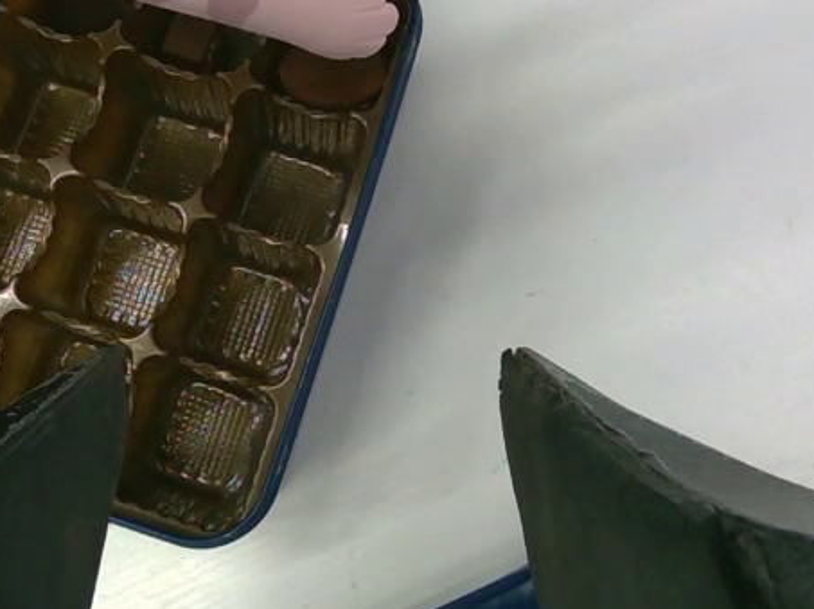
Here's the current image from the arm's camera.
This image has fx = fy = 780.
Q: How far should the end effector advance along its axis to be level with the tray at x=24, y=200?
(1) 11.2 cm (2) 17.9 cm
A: 1
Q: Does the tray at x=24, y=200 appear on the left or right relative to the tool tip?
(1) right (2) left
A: 2
